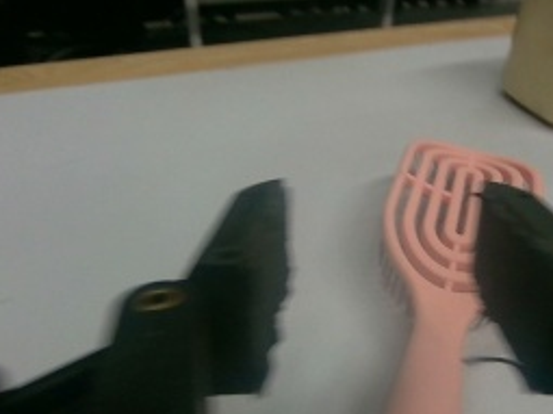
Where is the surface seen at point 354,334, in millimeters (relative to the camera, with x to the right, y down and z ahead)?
(34, 55, 201)

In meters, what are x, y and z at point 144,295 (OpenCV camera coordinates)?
(-0.020, 0.013, 0.074)

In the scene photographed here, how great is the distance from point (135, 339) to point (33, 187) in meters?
0.245

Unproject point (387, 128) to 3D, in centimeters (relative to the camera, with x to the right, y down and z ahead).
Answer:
(7.9, -5.5, 32.6)

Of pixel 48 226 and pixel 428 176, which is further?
pixel 48 226

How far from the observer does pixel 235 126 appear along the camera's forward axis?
0.329 metres

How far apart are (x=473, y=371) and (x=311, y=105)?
0.228m

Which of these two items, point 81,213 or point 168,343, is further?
point 81,213

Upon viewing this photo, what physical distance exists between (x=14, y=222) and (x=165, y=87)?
160 mm

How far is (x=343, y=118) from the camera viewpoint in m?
0.338

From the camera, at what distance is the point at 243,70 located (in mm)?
397

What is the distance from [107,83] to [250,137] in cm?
13.4

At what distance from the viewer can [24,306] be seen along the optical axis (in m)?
0.217

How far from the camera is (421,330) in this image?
17.3cm

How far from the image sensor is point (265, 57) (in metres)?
0.462

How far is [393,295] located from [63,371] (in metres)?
0.171

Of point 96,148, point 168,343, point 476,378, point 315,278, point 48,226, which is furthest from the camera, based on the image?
point 96,148

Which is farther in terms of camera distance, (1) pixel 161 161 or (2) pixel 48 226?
(1) pixel 161 161

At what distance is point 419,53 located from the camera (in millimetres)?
429

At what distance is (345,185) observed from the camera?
278mm

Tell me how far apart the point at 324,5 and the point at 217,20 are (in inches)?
17.84

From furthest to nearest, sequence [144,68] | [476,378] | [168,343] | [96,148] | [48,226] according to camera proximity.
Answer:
[144,68] → [96,148] → [48,226] → [476,378] → [168,343]

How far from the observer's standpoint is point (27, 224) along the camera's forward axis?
256 mm
